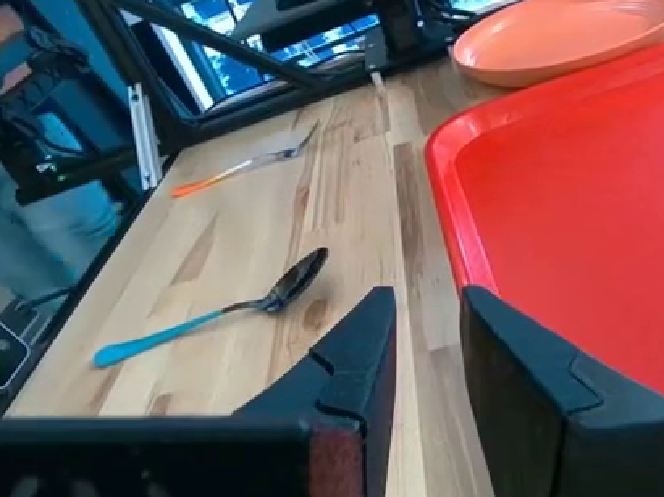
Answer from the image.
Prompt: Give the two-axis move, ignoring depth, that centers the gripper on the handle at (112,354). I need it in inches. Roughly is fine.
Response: Jog 9 inches left and 7 inches down.

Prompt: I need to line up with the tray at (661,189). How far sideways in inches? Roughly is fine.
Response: 7 inches right, roughly.

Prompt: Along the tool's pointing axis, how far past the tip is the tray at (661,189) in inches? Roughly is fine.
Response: 9 inches forward.

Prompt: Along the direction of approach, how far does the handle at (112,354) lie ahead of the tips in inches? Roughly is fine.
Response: 10 inches along the approach axis.

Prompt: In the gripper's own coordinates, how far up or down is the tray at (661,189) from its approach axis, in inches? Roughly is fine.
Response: You'd move 2 inches down.

